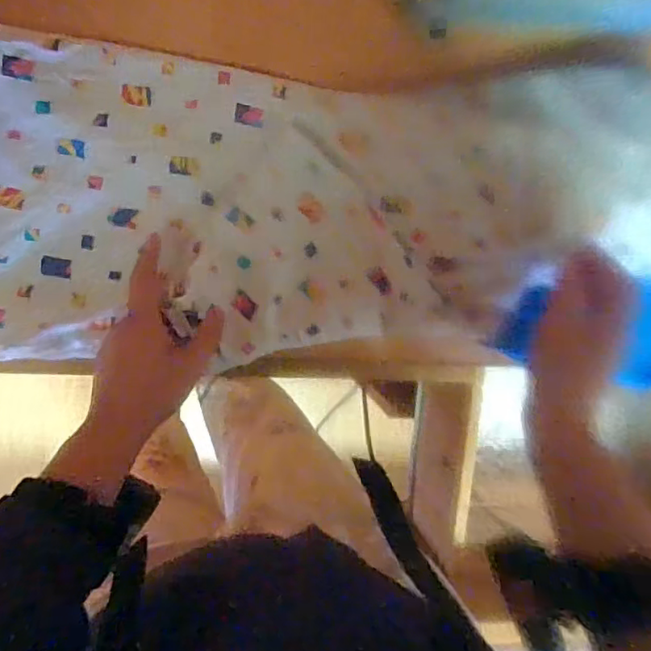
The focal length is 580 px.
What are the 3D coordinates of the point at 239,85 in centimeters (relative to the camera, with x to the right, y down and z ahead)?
(-6.7, -18.7, 43.3)

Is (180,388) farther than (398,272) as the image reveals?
No

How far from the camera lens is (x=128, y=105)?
416 millimetres

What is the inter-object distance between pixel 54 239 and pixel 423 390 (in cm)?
51.3

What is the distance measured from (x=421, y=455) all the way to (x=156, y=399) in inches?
19.00

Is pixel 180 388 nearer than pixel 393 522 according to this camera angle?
Yes

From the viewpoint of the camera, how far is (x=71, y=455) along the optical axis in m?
0.363

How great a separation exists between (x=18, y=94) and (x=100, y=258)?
0.443 ft

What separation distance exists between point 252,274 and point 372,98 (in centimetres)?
16.9

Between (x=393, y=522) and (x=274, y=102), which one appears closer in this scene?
(x=274, y=102)

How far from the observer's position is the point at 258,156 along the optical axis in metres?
0.446

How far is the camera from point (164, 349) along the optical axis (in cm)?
40.7

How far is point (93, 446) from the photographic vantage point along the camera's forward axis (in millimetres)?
366

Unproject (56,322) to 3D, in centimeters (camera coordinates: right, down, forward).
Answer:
(-20.7, -0.2, 43.3)

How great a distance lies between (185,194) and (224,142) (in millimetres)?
51

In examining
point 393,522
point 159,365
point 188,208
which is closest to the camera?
point 159,365

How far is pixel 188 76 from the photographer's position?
0.424 m

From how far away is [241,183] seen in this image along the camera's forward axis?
448 mm

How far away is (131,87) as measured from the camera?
414mm

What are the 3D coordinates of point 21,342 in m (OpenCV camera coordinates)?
(-0.229, 0.013, 0.422)

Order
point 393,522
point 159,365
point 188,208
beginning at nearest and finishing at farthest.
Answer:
1. point 159,365
2. point 188,208
3. point 393,522

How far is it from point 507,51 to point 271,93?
183 mm

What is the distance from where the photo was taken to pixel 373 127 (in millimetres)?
444
